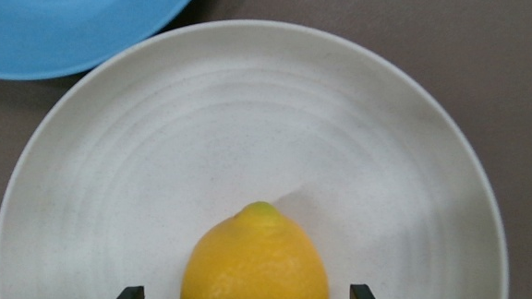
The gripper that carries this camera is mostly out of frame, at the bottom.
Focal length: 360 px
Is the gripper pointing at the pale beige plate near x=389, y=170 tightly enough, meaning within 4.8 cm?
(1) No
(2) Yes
1

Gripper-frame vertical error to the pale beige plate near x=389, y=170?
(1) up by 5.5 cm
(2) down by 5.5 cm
1

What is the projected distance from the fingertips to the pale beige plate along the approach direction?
1.0 cm

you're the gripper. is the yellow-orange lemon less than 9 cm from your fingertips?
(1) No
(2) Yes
2

